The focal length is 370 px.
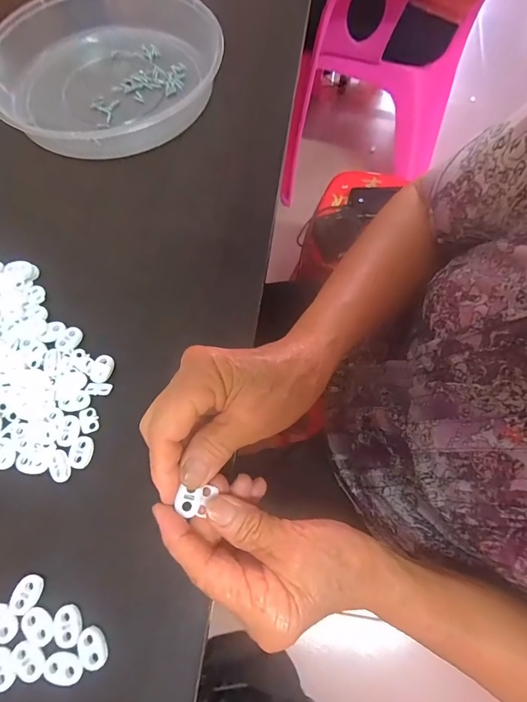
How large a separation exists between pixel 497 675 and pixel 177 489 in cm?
24.2

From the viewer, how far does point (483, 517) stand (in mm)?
233

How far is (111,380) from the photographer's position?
0.934ft

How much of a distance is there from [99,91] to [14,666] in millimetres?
508

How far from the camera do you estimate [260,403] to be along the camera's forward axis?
195 mm

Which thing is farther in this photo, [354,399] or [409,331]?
[354,399]

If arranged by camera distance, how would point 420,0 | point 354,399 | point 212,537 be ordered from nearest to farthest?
point 212,537
point 354,399
point 420,0

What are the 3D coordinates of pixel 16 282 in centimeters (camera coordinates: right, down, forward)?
(-20.3, -5.5, 30.9)

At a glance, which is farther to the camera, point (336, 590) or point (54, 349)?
point (54, 349)

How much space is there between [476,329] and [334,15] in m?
1.012

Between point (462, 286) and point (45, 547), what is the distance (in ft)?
1.050

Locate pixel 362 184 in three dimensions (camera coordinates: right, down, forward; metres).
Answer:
(0.203, -0.338, 0.803)

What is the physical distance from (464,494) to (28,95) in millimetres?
545

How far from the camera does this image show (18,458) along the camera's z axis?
0.255m

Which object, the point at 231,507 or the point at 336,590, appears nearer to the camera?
the point at 336,590

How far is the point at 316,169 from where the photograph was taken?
4.513 ft

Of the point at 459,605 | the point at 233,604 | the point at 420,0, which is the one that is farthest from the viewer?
the point at 420,0

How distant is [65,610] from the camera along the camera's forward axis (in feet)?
0.716

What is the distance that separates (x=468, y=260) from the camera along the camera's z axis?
268 millimetres

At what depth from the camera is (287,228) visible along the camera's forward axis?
128.0 cm

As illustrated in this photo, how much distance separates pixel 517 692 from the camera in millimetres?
230

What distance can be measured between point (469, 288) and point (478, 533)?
15.7cm

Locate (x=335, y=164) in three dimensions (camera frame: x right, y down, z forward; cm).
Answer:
(26.2, -67.3, 142.5)
